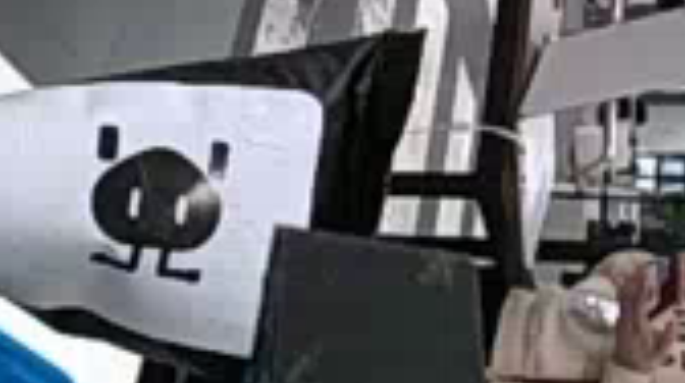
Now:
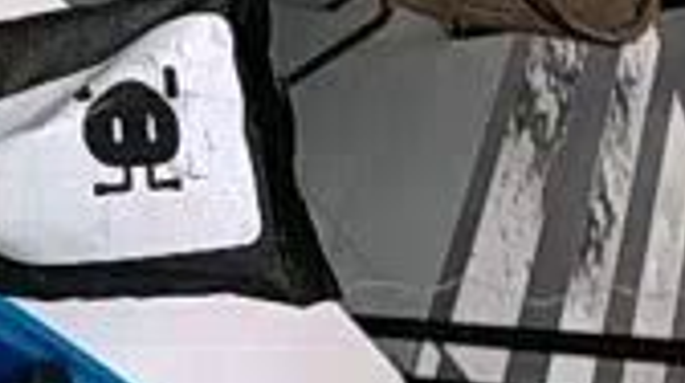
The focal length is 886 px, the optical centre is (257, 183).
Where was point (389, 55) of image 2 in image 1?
out of view
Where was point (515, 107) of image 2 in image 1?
out of view
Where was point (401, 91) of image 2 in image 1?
out of view
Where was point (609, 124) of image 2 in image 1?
out of view
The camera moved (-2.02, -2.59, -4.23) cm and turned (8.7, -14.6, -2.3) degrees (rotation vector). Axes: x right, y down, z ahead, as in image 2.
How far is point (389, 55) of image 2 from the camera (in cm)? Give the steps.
Match in image 1: out of view, so can't triangulate
Depth: about 228.3 cm
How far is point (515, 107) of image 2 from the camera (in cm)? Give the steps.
Match in image 1: out of view, so can't triangulate
Depth: about 287.9 cm
